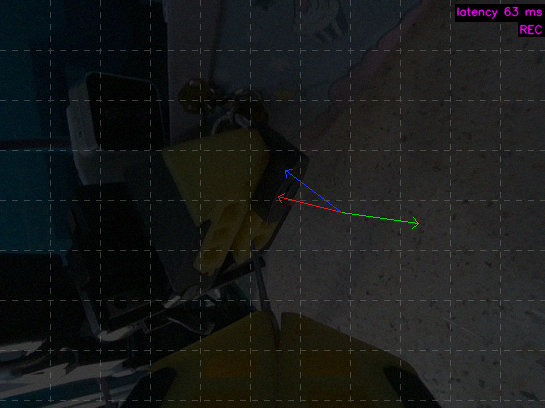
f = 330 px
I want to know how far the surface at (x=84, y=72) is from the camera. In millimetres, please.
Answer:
about 645 mm
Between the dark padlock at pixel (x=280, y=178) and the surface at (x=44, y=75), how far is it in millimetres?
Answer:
about 704 mm
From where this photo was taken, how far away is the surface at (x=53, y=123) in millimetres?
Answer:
about 638 mm
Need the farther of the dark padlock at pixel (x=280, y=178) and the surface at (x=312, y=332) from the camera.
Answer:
the dark padlock at pixel (x=280, y=178)
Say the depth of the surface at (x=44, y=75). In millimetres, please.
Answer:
about 624 mm
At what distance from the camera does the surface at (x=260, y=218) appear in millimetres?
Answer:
about 139 mm
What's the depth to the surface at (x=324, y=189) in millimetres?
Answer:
about 233 mm
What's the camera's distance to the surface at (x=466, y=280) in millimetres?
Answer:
about 133 mm
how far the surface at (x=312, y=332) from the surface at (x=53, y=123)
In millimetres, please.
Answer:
about 734 mm
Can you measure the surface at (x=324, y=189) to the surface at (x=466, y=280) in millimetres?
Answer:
about 116 mm
